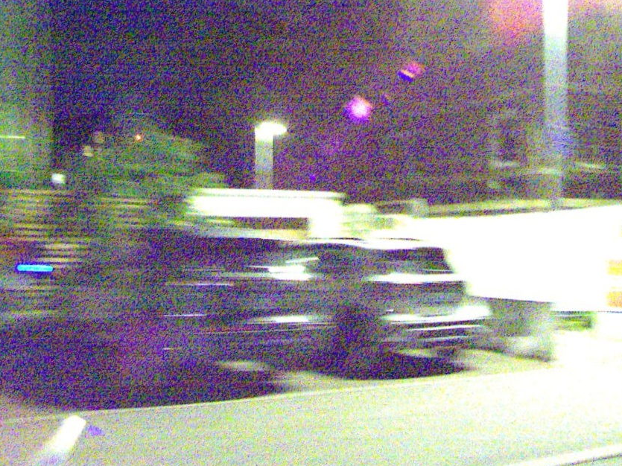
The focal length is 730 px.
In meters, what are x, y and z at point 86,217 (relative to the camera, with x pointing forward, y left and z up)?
(11.65, 3.66, 0.24)

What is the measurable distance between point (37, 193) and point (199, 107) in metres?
31.5

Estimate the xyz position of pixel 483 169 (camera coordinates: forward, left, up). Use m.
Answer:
(19.45, -4.37, 1.57)

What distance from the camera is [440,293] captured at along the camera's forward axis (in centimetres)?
910

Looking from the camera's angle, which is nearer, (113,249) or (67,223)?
(113,249)

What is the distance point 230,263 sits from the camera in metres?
7.36

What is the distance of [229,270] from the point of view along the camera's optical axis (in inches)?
286

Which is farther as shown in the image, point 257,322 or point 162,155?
point 162,155

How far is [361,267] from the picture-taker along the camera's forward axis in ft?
29.7

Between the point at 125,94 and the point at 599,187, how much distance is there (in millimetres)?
13249

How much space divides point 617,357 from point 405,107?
13808 millimetres

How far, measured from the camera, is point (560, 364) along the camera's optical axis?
9.58m

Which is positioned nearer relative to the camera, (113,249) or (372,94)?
(113,249)

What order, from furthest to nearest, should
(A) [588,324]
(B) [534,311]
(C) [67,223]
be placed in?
1. (A) [588,324]
2. (C) [67,223]
3. (B) [534,311]

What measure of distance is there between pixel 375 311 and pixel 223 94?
3392 centimetres

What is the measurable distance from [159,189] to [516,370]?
6.34 m

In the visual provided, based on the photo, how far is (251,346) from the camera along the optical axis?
7211mm

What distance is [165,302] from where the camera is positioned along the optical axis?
7.17 metres

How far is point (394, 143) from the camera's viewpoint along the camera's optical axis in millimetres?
22103

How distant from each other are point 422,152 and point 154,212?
40.8 feet

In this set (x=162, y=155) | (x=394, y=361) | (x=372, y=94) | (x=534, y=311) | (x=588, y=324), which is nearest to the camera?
(x=394, y=361)

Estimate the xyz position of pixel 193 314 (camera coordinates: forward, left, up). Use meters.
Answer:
(6.91, 1.13, -0.75)

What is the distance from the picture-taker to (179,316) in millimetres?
6921
